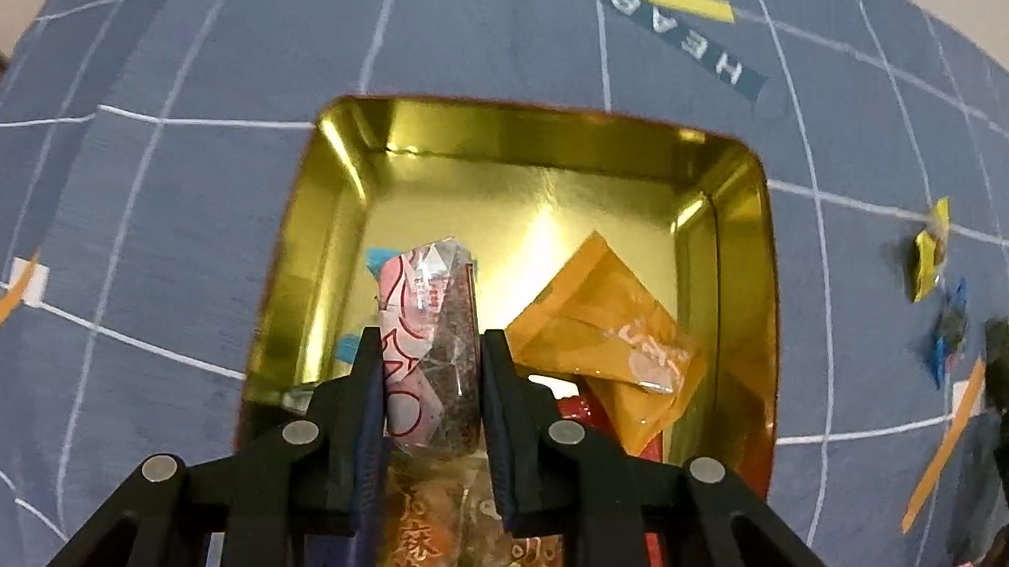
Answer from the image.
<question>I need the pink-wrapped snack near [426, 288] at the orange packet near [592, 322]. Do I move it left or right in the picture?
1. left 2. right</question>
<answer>2.</answer>
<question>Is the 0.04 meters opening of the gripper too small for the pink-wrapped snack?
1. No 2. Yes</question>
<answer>1.</answer>
